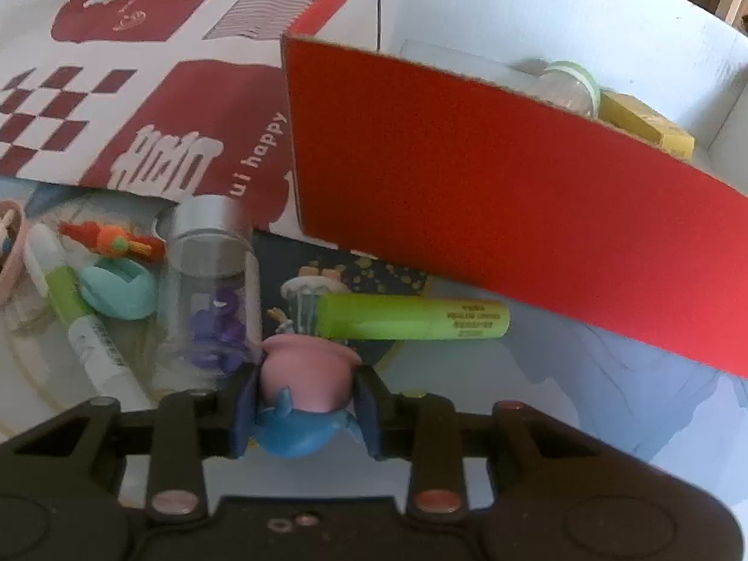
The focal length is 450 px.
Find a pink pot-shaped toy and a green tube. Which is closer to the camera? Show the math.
Pink pot-shaped toy: pixel (316, 367), depth ≈ 12.9 cm
Green tube: pixel (346, 316), depth ≈ 16.2 cm
Depths: 12.9 < 16.2
Answer: pink pot-shaped toy
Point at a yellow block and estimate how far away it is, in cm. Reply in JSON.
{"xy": [629, 114], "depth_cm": 21.2}
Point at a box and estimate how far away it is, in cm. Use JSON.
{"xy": [423, 164], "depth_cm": 14.6}
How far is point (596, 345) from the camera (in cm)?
17.9
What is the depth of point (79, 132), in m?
0.275
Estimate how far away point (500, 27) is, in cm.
26.9
